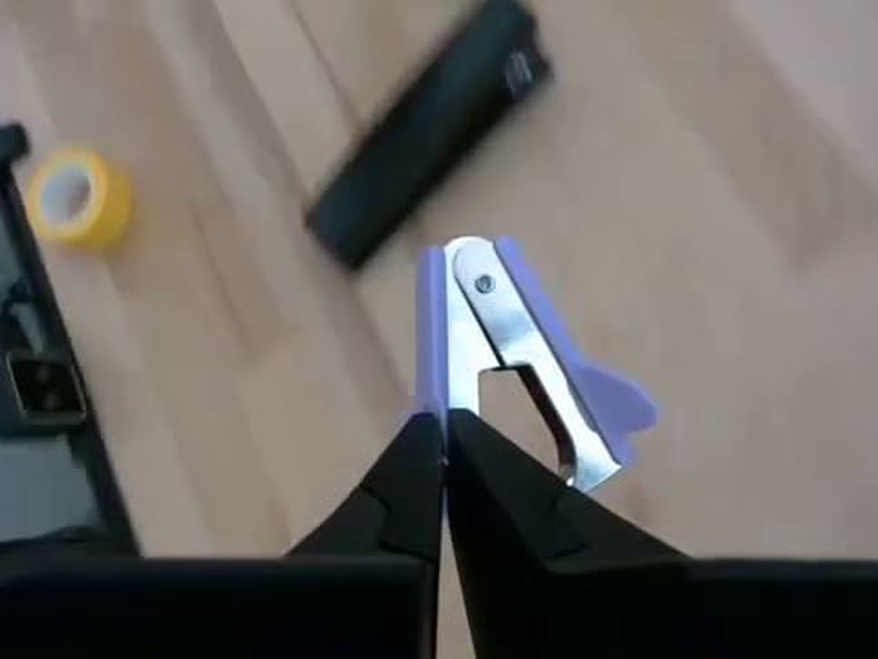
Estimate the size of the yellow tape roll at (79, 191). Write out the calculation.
Actual span: about 6.5 cm
Opposite edges: (30, 187), (130, 209)
Apparent span = sqrt((130 - 30)^2 + (209 - 187)^2) = 102 px
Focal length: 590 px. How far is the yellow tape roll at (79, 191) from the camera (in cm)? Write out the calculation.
Distance = focal length * actual span / apparent span = 590 * 6.5 / 102 = 37.6 cm
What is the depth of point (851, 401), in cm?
25.6
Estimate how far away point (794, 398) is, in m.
0.262
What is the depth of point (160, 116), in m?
0.388
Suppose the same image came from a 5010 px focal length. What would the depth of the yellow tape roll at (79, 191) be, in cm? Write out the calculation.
Distance = focal length * actual span / apparent span = 5010 * 6.5 / 102 = 319.3 cm
